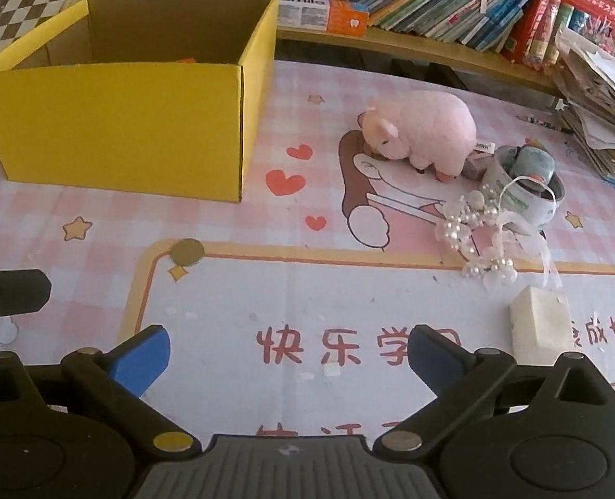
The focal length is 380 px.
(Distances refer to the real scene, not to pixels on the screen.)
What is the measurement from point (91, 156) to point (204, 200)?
10.1 centimetres

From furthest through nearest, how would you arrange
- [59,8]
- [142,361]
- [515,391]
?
1. [59,8]
2. [142,361]
3. [515,391]

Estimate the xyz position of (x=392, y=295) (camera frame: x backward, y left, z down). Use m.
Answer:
(-0.269, -0.060, 0.033)

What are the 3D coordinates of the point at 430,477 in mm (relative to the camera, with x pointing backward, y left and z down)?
(-48, -19, 34)

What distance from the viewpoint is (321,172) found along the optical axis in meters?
0.344

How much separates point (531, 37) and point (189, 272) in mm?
656

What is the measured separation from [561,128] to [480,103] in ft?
0.512

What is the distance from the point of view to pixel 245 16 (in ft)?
1.195

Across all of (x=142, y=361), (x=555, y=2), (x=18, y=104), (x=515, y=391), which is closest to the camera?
(x=515, y=391)

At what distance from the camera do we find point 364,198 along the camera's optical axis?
32.9cm

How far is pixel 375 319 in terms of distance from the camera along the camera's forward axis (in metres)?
0.255

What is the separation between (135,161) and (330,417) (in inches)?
9.01

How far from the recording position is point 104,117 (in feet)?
0.787

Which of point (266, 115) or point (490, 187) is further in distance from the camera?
point (266, 115)

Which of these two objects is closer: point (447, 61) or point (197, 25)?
point (197, 25)

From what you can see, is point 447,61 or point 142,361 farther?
point 447,61

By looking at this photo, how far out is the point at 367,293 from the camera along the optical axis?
0.268 metres

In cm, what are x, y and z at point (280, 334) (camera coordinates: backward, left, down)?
(-23.9, 1.6, 5.3)

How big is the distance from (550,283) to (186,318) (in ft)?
0.978

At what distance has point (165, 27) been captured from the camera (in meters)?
0.371

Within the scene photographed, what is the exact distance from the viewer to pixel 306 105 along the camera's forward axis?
41.7 centimetres

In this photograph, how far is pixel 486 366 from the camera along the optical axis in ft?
0.259

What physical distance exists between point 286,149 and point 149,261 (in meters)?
0.171
